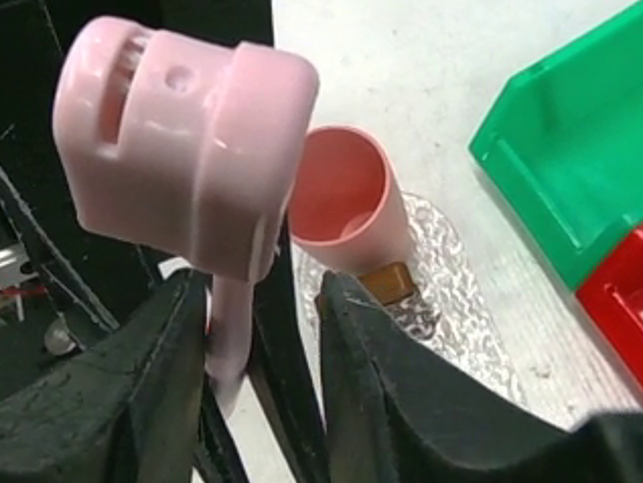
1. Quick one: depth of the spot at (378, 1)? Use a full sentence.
From the look of it, the spot at (378, 1) is 0.651 m from the camera.
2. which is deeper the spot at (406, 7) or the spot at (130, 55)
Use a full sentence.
Seen from the camera, of the spot at (406, 7) and the spot at (130, 55) the further one is the spot at (406, 7).
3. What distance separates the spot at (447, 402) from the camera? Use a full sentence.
The depth of the spot at (447, 402) is 0.087 m.
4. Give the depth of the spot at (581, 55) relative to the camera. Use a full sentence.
Along the camera's viewing axis, the spot at (581, 55) is 0.494 m out.
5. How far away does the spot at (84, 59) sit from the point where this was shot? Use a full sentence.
The spot at (84, 59) lies at roughly 0.088 m from the camera.
